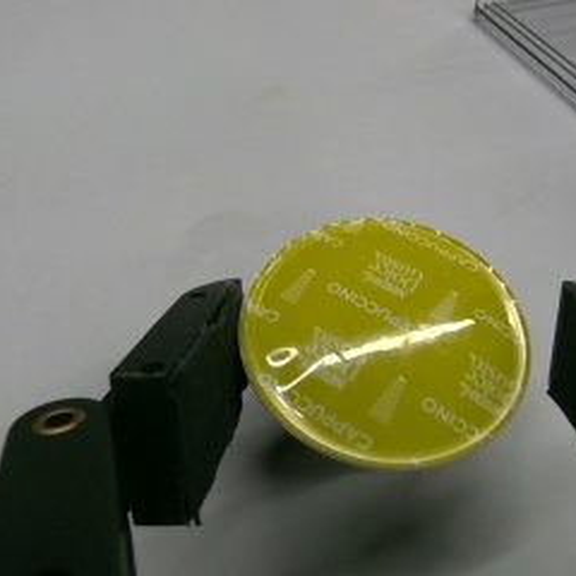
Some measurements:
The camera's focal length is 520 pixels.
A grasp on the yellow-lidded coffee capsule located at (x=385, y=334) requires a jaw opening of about 0.058 m.
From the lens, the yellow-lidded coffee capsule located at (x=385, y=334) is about 0.103 m away.
